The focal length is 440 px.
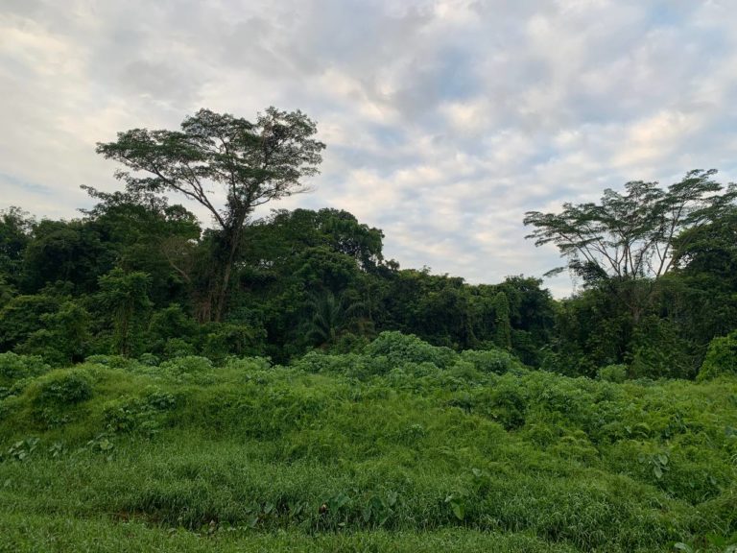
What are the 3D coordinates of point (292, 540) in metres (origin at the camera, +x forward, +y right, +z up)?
(3.80, -0.66, -2.28)

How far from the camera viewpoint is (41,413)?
6.55m

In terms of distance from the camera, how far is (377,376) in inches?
340

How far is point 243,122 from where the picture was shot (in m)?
19.3

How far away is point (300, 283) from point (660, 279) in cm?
1519

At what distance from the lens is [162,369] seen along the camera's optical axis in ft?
29.0

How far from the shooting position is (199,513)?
4.36 metres

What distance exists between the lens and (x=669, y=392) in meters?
8.24

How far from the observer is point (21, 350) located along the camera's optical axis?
41.6 feet

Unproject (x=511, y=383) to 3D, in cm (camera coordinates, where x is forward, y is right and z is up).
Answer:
(750, 243, -183)

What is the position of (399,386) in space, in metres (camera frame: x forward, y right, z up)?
(7.80, 0.55, -1.95)

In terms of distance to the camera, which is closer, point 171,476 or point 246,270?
point 171,476

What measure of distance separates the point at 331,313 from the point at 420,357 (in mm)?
10531

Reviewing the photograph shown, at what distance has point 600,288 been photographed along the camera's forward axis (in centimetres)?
1825

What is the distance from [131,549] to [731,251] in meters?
21.1

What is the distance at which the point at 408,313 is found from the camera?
23312 mm

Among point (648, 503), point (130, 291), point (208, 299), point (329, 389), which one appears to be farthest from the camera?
point (208, 299)

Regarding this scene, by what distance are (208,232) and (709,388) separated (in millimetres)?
18899

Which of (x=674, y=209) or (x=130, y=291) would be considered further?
(x=674, y=209)

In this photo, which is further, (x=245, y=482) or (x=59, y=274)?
(x=59, y=274)

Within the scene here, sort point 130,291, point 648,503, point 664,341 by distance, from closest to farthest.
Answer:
point 648,503 → point 130,291 → point 664,341

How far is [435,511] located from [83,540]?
10.0 ft

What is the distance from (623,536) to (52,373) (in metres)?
8.24
